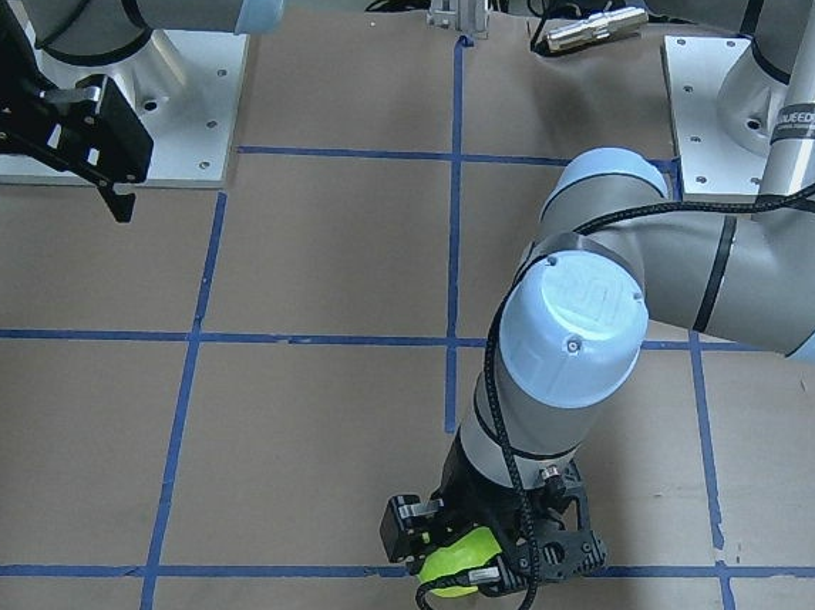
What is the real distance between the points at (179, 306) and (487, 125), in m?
0.395
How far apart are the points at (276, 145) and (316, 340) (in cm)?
26.5
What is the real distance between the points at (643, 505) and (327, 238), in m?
0.432
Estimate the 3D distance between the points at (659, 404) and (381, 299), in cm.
29.6
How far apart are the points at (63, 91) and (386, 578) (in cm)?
46.1
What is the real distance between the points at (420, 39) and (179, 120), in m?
0.296
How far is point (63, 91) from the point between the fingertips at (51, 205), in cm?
11.0
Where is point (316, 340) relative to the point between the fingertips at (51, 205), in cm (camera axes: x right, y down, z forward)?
8.8, 5.3, 35.2
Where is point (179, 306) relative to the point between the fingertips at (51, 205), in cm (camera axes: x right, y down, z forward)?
-5.1, 1.8, 37.0
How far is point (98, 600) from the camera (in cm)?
82.7
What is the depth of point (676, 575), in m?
0.863
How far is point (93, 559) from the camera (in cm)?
84.1
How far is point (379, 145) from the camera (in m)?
1.096
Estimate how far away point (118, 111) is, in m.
0.535
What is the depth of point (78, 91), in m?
0.520
